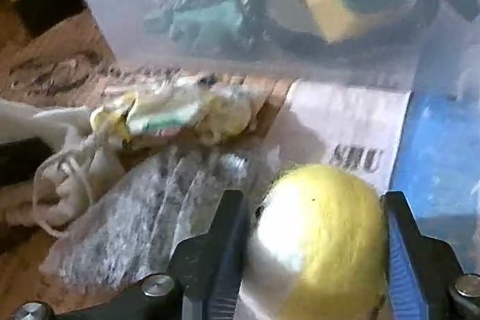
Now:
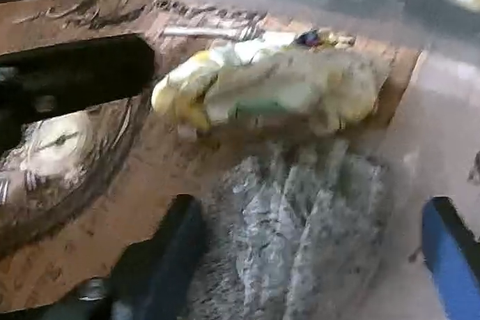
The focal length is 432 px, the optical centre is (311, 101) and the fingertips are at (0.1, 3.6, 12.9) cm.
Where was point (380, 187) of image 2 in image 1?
[244, 175]
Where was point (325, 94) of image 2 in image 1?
[209, 115]
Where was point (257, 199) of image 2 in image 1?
[156, 181]
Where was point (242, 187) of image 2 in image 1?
[148, 175]
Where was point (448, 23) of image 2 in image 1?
[315, 53]
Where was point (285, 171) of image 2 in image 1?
[177, 162]
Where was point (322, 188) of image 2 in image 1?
[200, 171]
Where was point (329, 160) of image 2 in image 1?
[209, 158]
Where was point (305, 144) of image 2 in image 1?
[194, 149]
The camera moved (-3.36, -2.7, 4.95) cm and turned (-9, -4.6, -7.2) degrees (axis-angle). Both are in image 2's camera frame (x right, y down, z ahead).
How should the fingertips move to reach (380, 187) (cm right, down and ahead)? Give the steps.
Same point in image 1: (244, 175)
Lens distortion: small
Without the rotation = (244, 175) rotated by (9, 4.6, 7.2) degrees = (275, 100)
Parallax in x = 275 − 380 = -105 px
Pixels from centre = 275 − 311 = -36 px
Depth = (focal length × move right − pixels from centre × move ahead) / parallax = (432 × (-3.36) − (-36) × 4.95) / (-105) = (-1451.52 − (-178.2)) / (-105) = -1273.32 / (-105) = 12.1 cm
Right of the camera = (x − centre x) × depth / focal length = (380 − 311) × 12.1 / 432 = 1.9 cm
Down from the camera = (y − centre y) × depth / focal length = (187 − 101) × 12.1 / 432 = 2.4 cm
Offset = (right, down, depth) − fingertips = (1.9, 2.4, 12.1) − (0.1, 3.6, 12.9) = (1.8, -1.2, -0.8) cm
Between the fingers? maybe
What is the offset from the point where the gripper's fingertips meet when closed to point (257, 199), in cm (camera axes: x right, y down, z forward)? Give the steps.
Same point in image 1: (156, 181)
Lens distortion: large, but it has little effect on this depth
Without the rotation = (156, 181) rotated by (9, 4.6, 7.2) degrees = (192, 94)
Parallax in y = 94 − 199 = -105 px
Pixels from centre = 94 − 101 = -7 px
Depth = (focal length × move down − pixels from centre × move ahead) / parallax = (432 × (-2.7) − (-7) × 4.95) / (-105) = (-1166.4 − (-34.65)) / (-105) = -1131.75 / (-105) = 10.8 cm
Right of the camera = (x − centre x) × depth / focal length = (257 − 311) × 10.8 / 432 = -1.4 cm
Down from the camera = (y − centre y) × depth / focal length = (199 − 101) × 10.8 / 432 = 2.5 cm
Offset = (right, down, depth) − fingertips = (-1.4, 2.5, 10.8) − (0.1, 3.6, 12.9) = (-1.5, -1.1, -2.1) cm
Between the fingers? maybe
